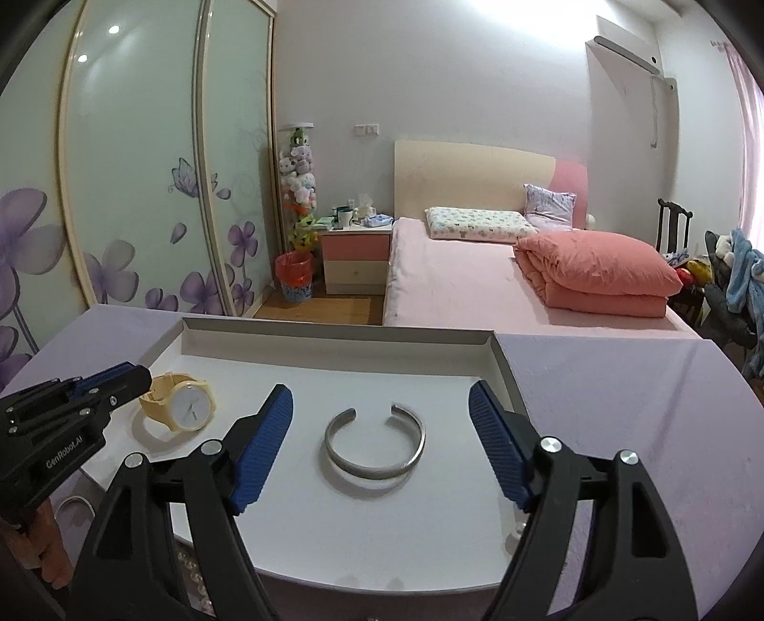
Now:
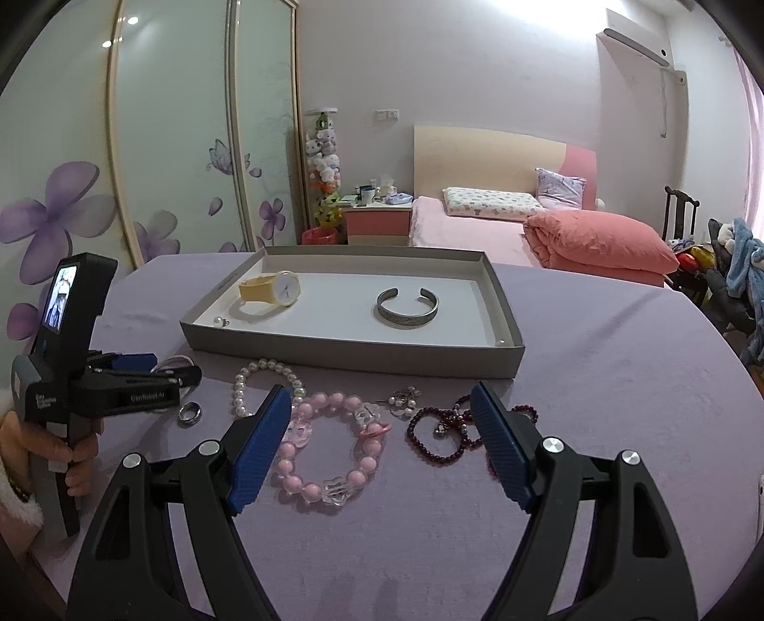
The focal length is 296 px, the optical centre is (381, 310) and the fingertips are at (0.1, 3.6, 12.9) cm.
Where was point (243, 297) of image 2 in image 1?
[145, 411]
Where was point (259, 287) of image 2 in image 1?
[155, 405]
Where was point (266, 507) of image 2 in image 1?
out of view
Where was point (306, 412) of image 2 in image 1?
out of view
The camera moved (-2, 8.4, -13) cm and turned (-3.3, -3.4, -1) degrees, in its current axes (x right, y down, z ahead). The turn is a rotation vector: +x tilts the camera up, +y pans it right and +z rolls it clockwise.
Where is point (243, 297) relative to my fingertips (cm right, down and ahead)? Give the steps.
Match in image 1: (145, 411)
Lens distortion: too large to triangulate
Estimated depth ~ 32.7 cm
Right of the camera ~ -16.5 cm
Down from the camera ~ -1.5 cm
From the fingertips = (right, down, depth) - fingertips = (-16.5, -1.5, 32.7) - (0.1, 3.6, 12.9) = (-16.6, -5.1, 19.8) cm
Between the fingers? no
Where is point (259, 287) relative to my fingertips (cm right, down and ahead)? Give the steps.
Match in image 1: (155, 405)
Lens distortion: too large to triangulate
Estimated depth ~ 31.3 cm
Right of the camera ~ -13.8 cm
Down from the camera ~ -2.6 cm
From the fingertips = (right, down, depth) - fingertips = (-13.8, -2.6, 31.3) - (0.1, 3.6, 12.9) = (-13.9, -6.2, 18.4) cm
Between the fingers? no
